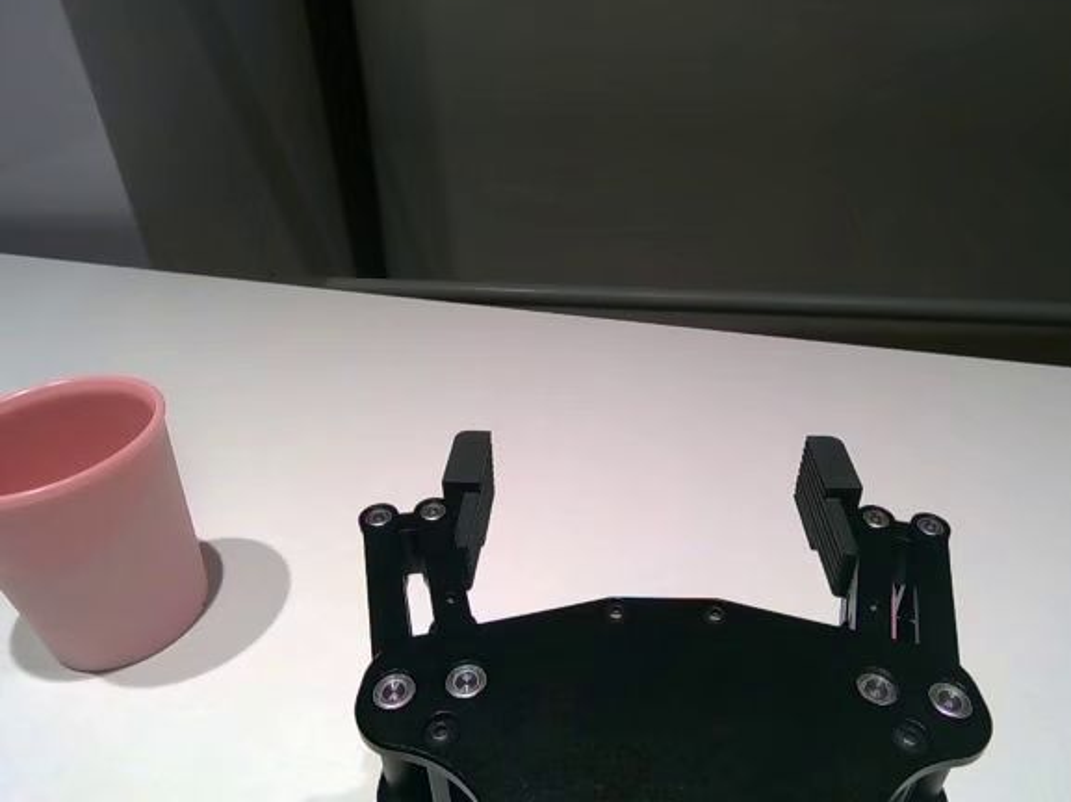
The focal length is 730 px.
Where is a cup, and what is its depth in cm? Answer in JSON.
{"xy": [101, 559], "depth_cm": 22.8}
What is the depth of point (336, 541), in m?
0.306
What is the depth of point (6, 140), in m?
0.581
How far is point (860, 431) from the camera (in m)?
0.370
